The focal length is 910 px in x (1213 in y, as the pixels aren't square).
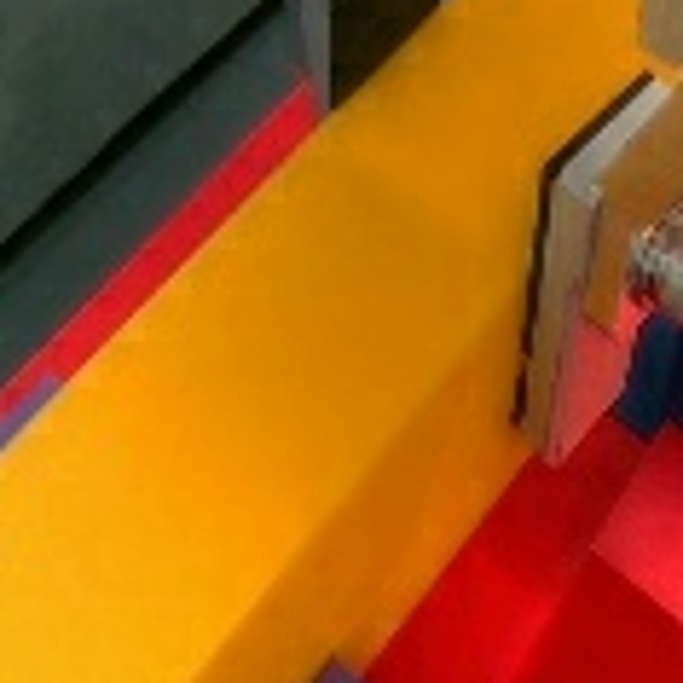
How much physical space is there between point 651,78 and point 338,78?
4.4 centimetres

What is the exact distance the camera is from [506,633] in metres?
0.199

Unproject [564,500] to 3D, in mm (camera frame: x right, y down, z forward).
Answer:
(54, 29, 215)

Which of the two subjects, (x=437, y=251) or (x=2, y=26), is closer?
(x=437, y=251)

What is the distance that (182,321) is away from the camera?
0.395ft

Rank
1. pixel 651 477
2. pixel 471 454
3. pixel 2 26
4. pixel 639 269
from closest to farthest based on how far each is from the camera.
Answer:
pixel 639 269 → pixel 471 454 → pixel 651 477 → pixel 2 26

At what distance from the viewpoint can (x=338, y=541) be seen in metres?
0.110

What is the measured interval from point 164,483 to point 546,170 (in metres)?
0.055

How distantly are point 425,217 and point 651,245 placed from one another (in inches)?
1.25

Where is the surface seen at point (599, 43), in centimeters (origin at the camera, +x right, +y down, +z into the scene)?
(3.9, -3.4, 13.9)

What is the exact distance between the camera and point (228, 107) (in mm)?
374

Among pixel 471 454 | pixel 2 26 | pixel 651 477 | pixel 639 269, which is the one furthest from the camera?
pixel 2 26

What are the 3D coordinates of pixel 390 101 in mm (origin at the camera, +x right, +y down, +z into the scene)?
(8, -26, 137)

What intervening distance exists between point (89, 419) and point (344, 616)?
38mm

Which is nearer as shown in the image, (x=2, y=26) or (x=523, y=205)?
(x=523, y=205)

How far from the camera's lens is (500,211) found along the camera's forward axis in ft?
0.415

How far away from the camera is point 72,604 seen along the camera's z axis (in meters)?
0.102

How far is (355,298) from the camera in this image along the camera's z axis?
121mm

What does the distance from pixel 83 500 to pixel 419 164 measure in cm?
5.8

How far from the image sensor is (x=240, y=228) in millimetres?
128

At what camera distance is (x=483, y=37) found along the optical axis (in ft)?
0.467

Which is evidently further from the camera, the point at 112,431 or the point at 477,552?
the point at 477,552
